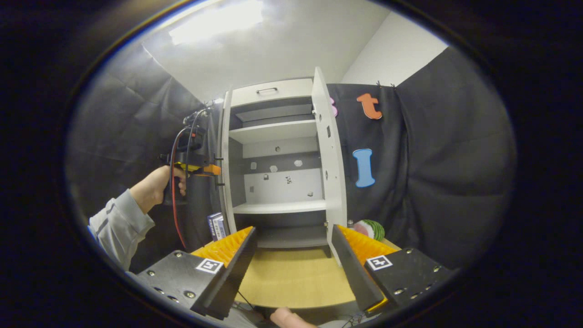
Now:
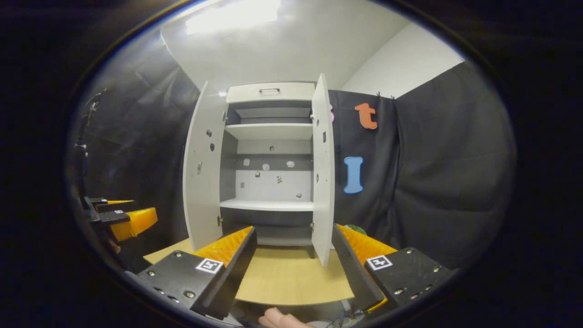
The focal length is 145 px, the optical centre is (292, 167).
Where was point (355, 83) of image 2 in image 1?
[353, 75]
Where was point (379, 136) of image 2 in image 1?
[385, 126]
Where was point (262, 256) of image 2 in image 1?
[278, 259]
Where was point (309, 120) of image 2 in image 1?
[312, 116]
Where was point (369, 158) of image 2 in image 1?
[378, 149]
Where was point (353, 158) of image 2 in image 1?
[362, 150]
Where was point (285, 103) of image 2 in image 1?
[284, 102]
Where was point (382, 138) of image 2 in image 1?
[389, 128]
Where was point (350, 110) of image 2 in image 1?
[353, 102]
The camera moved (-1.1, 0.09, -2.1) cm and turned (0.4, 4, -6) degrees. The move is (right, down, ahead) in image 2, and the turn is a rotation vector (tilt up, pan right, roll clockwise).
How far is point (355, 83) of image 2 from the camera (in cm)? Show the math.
Match in image 1: (353, 75)
Lens distortion: too large to triangulate
Depth by eye: about 201.4 cm
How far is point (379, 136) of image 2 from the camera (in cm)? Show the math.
Match in image 1: (385, 126)
Lens distortion: too large to triangulate
Depth by eye: about 104.7 cm
